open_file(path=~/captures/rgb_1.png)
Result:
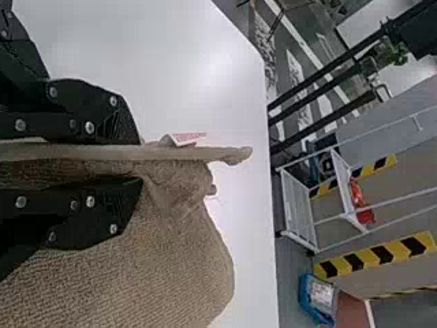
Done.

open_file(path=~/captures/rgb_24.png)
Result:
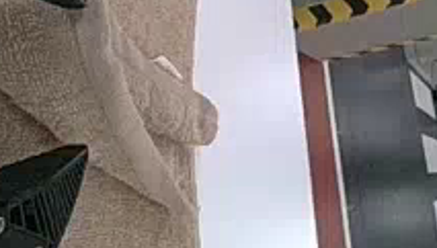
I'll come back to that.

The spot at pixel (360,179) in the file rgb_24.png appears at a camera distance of 11.7 ft.
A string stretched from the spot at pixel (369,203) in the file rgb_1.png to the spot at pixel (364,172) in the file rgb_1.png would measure 0.9 ft.
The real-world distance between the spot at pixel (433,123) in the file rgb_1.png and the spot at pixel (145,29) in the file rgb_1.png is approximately 7.2 ft.
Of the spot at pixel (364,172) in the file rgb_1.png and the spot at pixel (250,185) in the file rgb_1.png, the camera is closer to the spot at pixel (250,185) in the file rgb_1.png.
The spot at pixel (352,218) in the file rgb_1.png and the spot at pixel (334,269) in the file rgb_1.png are 1.6 ft apart.
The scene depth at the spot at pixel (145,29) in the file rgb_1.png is 1.4 ft.
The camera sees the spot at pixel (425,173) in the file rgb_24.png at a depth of 19.8 ft.
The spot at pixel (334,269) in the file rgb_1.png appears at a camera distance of 6.5 ft.
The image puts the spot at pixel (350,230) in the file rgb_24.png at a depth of 10.4 ft.
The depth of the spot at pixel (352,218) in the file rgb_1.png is 5.6 ft.
